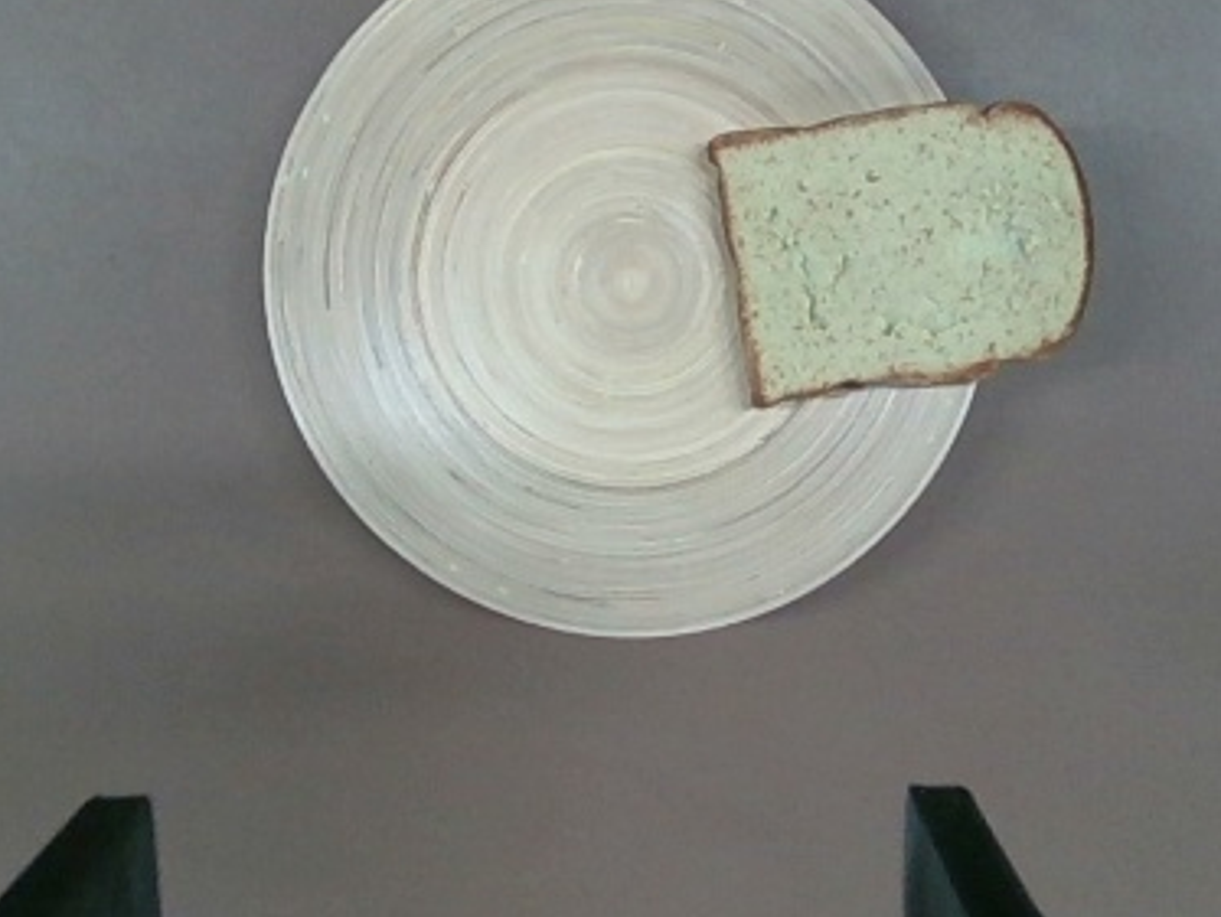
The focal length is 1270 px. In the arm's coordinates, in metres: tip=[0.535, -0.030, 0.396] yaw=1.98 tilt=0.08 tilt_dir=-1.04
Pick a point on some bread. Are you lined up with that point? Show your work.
Bread: pixel (909, 243)
Where the gripper would land: (663, 391)
Offset right in the image ≈ 0.100 m
Offset up in the image ≈ 0.065 m
Image right, in the arm's axes = (cos(yaw), sin(yaw)) = (cos(1.98), sin(1.98)) = (-0.398, 0.917)
Image up, in the arm's axes = (-sin(yaw), cos(yaw)) = (-0.917, -0.398)
Move = offset right × image right + offset up × image up = 0.100 × (-0.398, 0.917) + 0.065 × (-0.917, -0.398) = (-0.099, 0.066) m
Target = tip + move = (0.535, -0.030) + (-0.099, 0.066) = (0.436, 0.036) m
Length of the move = √((-0.099)² + 0.066²) = 0.119 m
Lined up (within 0.02 m)? 0.119 ≥ 0.02, so no
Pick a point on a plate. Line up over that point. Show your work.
Plate: pixel (501, 308)
Where the gripper would land: (663, 391)
Offset right in the image ≈ -0.070 m
Offset up in the image ≈ 0.038 m
Image right, in the arm's axes = (cos(yaw), sin(yaw)) = (cos(1.98), sin(1.98)) = (-0.398, 0.917)
Image up, in the arm's axes = (-sin(yaw), cos(yaw)) = (-0.917, -0.398)
Move = offset right × image right + offset up × image up = -0.070 × (-0.398, 0.917) + 0.038 × (-0.917, -0.398) = (-0.007, -0.079) m
Target = tip + move = (0.535, -0.030) + (-0.007, -0.079) = (0.528, -0.109) m
Length of the move = √((-0.007)² + (-0.079)²) = 0.079 m
Already lined up (within 0.02 m)? 0.079 ≥ 0.02, so no
